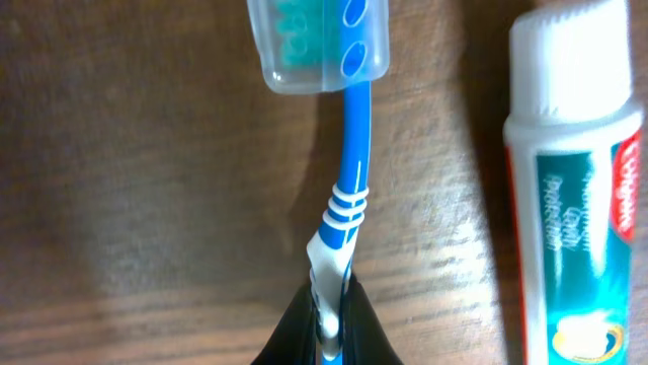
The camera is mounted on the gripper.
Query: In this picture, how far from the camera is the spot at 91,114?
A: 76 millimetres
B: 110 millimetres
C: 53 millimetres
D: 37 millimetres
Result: A
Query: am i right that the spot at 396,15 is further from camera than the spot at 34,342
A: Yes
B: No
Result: B
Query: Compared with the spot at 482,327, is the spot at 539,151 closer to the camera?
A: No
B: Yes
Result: B
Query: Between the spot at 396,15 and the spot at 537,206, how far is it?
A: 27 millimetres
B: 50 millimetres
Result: B
